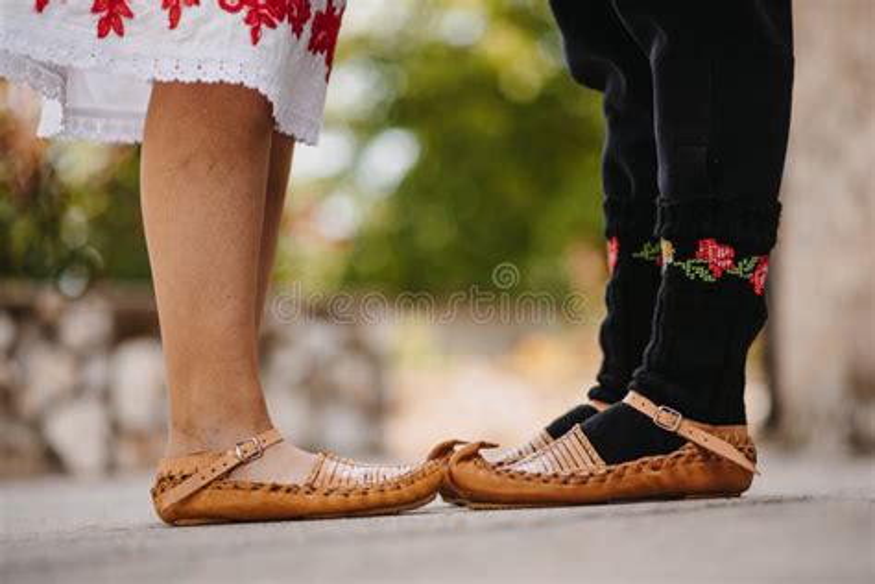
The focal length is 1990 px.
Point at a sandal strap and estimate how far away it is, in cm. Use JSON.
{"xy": [687, 429], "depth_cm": 173.3}
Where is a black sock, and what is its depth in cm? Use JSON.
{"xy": [691, 348], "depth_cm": 173.1}
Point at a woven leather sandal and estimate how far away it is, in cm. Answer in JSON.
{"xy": [611, 481], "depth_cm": 172.8}
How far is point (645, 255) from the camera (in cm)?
190.5
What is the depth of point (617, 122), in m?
1.93
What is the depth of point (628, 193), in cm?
192.9
